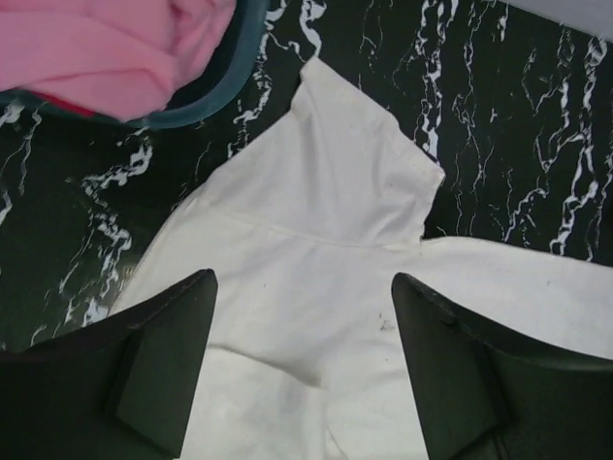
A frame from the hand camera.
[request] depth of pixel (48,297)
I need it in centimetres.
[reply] I'd estimate 32 centimetres.
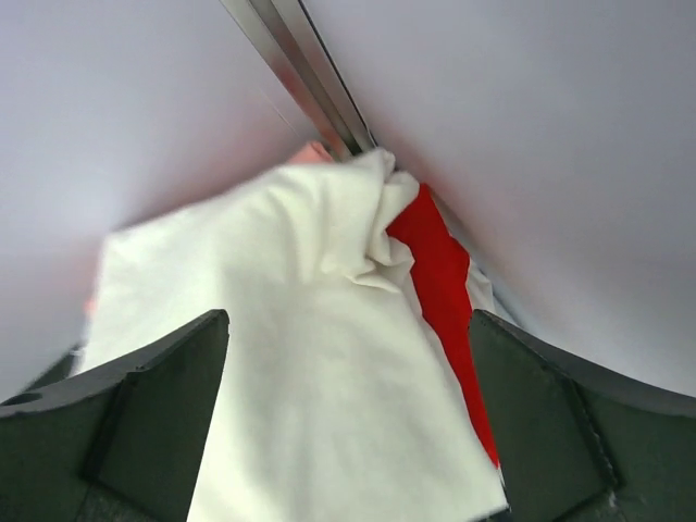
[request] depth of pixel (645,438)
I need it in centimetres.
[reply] I'd estimate 6 centimetres.
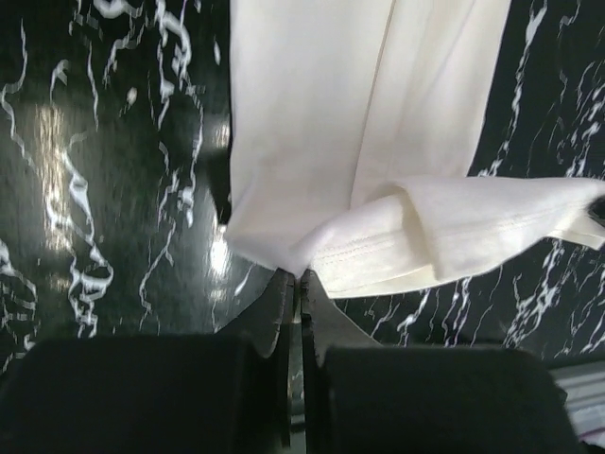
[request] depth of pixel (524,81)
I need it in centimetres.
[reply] I'd estimate 32 centimetres.
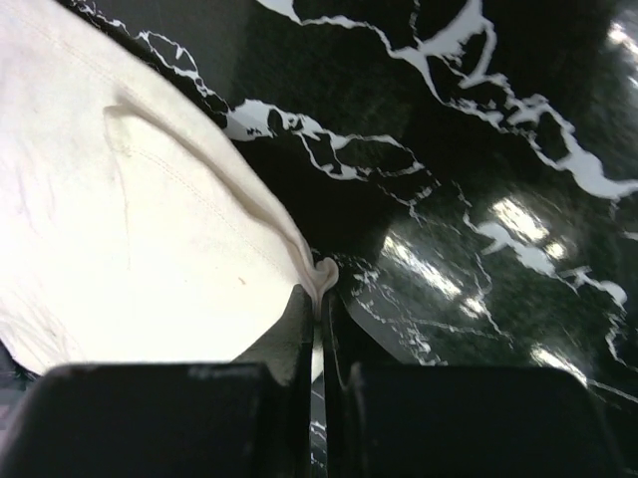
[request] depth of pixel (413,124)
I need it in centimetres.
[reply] I'd estimate 12 centimetres.
